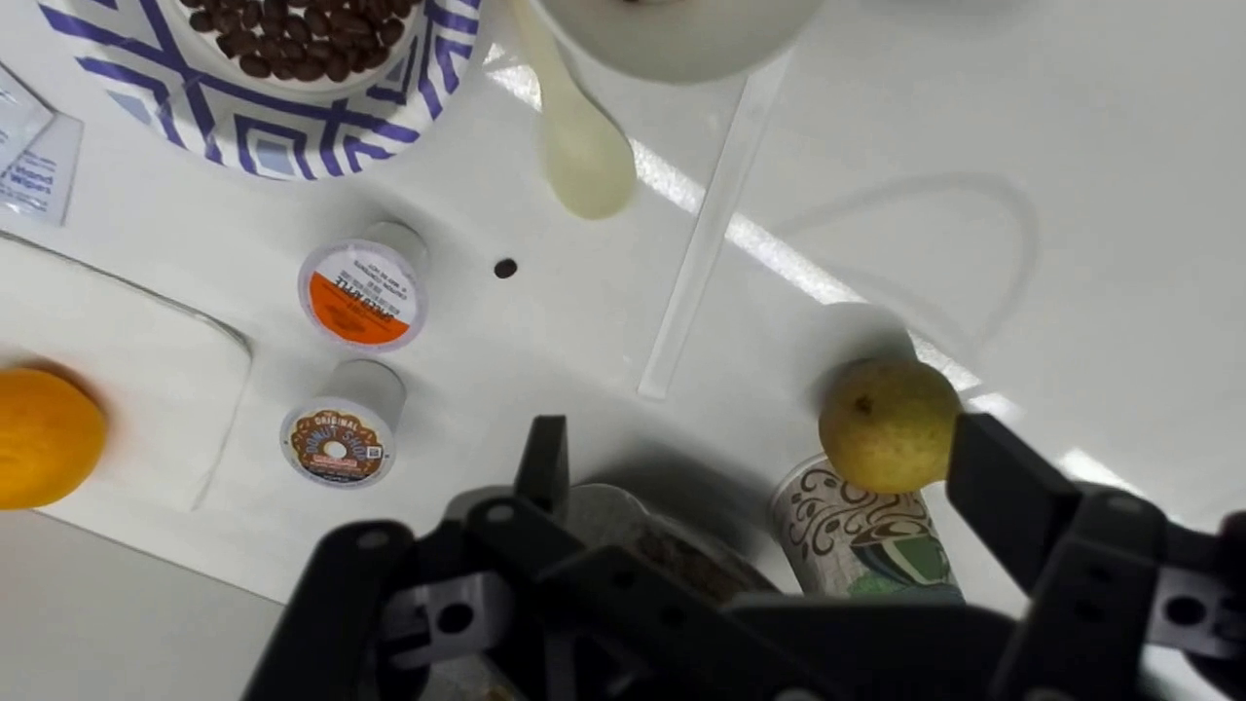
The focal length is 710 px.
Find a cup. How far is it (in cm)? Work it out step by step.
Position in the image: (854, 534)
Endpoints: (769, 524), (936, 531)
Size in the image = sqrt((936 - 769)^2 + (531 - 524)^2) = 167 px
True size ≈ 8.6 cm
Depth = focal length * true size / size in the image = 710 * 8.6 / 167 = 36.6 cm
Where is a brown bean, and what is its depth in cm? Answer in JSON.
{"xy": [257, 69], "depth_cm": 28.2}
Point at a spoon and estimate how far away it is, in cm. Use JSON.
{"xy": [590, 164], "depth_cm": 30.8}
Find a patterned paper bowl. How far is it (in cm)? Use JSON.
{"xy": [278, 132], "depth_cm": 27.4}
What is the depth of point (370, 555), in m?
0.103
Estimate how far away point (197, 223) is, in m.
0.317
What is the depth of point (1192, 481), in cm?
40.5
